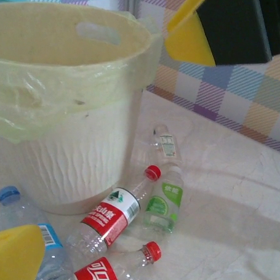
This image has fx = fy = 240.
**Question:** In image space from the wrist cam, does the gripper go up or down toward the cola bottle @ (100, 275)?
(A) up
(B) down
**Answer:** (B) down

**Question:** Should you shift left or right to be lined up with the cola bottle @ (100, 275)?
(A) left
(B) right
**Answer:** (A) left

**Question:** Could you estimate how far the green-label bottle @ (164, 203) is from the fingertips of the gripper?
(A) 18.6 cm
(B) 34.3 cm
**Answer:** (B) 34.3 cm

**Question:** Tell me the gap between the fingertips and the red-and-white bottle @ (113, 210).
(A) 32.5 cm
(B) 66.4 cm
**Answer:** (A) 32.5 cm

